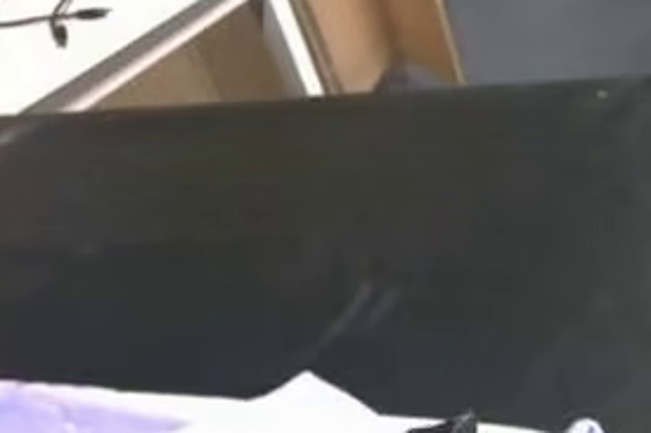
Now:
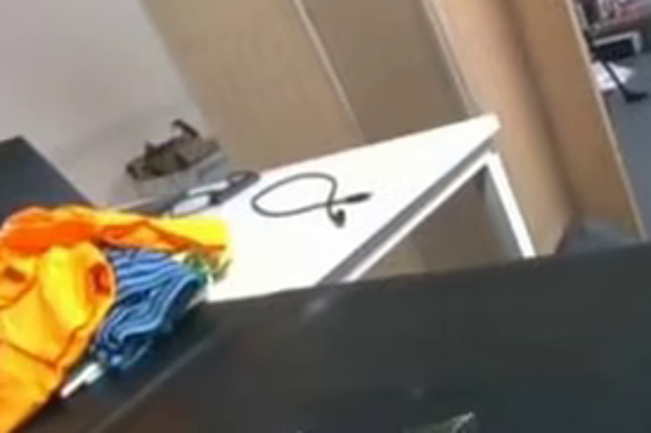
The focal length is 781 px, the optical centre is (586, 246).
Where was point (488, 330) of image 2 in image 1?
[194, 178]
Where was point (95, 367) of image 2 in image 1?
out of view
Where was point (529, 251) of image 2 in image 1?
[315, 90]
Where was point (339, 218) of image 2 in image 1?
[61, 36]
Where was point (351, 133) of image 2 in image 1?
out of view
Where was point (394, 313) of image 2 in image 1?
[93, 152]
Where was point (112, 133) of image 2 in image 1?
out of view
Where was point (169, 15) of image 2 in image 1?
out of view
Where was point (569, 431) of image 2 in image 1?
[248, 300]
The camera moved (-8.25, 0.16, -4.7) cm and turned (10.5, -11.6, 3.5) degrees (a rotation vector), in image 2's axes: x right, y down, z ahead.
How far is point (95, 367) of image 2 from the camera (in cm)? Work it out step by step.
Same point in image 1: out of view, so can't triangulate
Depth ≈ 87.0 cm
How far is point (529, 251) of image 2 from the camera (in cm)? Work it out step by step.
Same point in image 1: (315, 90)
Lens distortion: small
Without the rotation = (315, 90) rotated by (-10.5, 11.6, -3.5) degrees = (482, 250)
Parallax in x = 482 - 529 = -47 px
Pixels from centre = 482 - 586 = -104 px
Depth = (focal length · move right - pixels from centre · move ahead) / parallax = (781 · (-8.25) - (-104) · (-4.7)) / (-47) = (-6443.25 - 488.8) / (-47) = -6932.05 / (-47) = 147.5 cm
